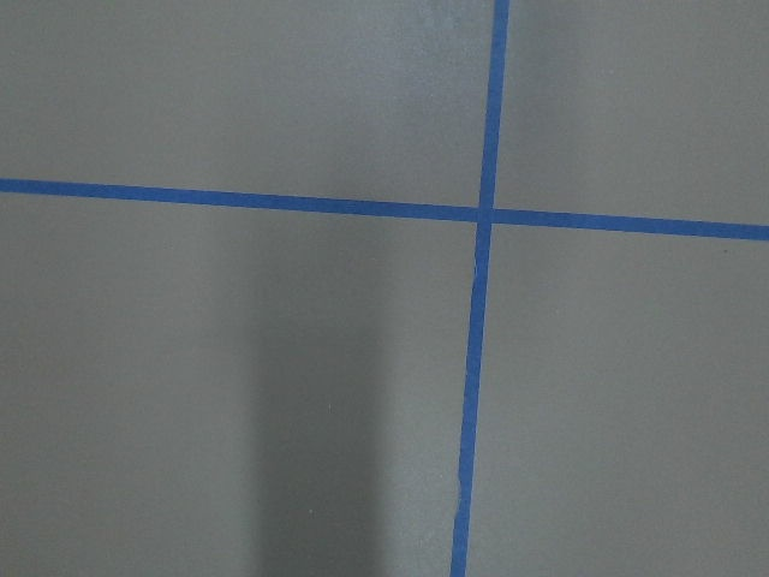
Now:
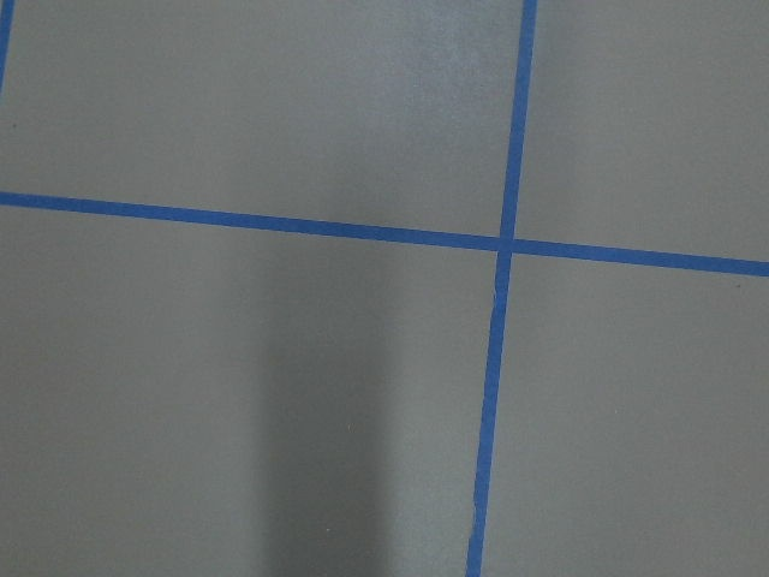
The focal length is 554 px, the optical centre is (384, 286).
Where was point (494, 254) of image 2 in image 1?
[473, 225]
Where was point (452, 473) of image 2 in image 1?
[436, 449]
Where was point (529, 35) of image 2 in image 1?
out of view
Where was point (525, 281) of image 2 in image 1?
[506, 252]
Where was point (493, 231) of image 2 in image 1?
[472, 201]
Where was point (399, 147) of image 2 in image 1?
[373, 117]
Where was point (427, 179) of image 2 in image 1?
[403, 150]
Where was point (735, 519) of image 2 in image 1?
[727, 490]
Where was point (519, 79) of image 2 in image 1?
[495, 44]
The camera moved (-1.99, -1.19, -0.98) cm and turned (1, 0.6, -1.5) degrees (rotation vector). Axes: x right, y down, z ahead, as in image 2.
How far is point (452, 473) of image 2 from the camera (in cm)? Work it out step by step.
Same point in image 1: (436, 449)
Lens distortion: small
Without the rotation = (436, 449) rotated by (-1, -0.6, 1.5) degrees = (426, 461)
Disparity in x = 426 - 452 = -26 px
Pixels from centre = 426 - 384 = 42 px
Depth = (focal length · move right - pixels from centre · move ahead) / disparity = (554 · (-1.99) - 42 · (-0.98)) / (-26) = (-1102.46 - (-41.16)) / (-26) = -1061.3 / (-26) = 40.8 cm
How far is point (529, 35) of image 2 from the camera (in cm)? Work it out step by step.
Same point in image 1: out of view, so can't triangulate
Depth ≈ 40.9 cm
